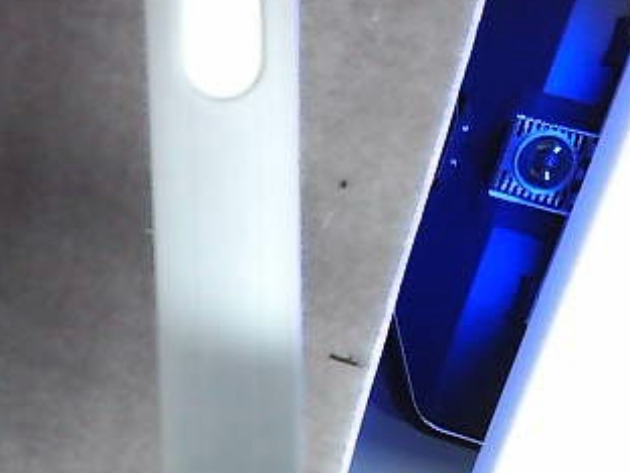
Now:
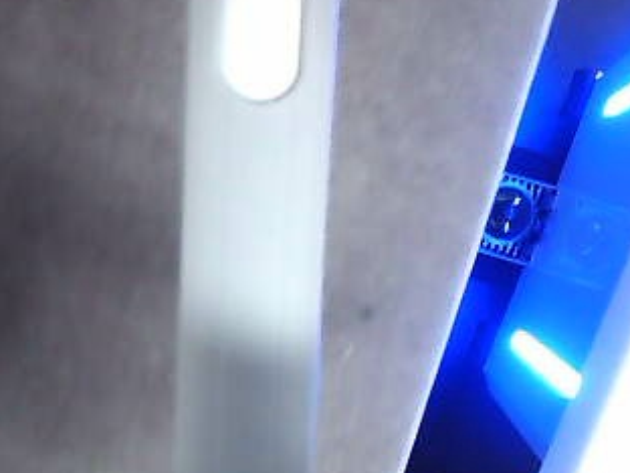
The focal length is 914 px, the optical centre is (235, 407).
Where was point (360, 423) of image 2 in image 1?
[341, 290]
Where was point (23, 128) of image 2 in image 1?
[25, 18]
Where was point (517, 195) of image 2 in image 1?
[558, 143]
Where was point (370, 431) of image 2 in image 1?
[351, 298]
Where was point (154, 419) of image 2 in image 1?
[150, 290]
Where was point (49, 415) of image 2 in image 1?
[55, 288]
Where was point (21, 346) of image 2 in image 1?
[28, 224]
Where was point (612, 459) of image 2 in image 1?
[583, 322]
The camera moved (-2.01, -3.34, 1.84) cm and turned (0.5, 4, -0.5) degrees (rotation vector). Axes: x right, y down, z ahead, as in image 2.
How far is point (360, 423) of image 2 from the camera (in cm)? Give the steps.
Same point in image 1: (341, 290)
Lens distortion: small
Corrected for the turn = (341, 290) rotated by (-0.5, -4, 0.5) degrees = (278, 299)
Shift in y = 299 - 423 = -124 px
Pixels from centre = 299 - 407 = -108 px
Depth = (focal length * move down - pixels from centre * move ahead) / shift = (914 * (-3.34) - (-108) * 1.84) / (-124) = (-3052.76 - (-198.72)) / (-124) = -2854.04 / (-124) = 23.0 cm
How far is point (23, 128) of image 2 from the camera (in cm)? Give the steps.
Same point in image 1: (25, 18)
Lens distortion: small
Corrected for the turn = (25, 18) rotated by (-0.5, -4, 0.5) degrees = (-39, 18)
Shift in y = 18 - 128 = -110 px
Pixels from centre = 18 - 407 = -389 px
Depth = (focal length * move down - pixels from centre * move ahead) / shift = (914 * (-3.34) - (-389) * 1.84) / (-110) = (-3052.76 - (-715.76)) / (-110) = -2337 / (-110) = 21.2 cm
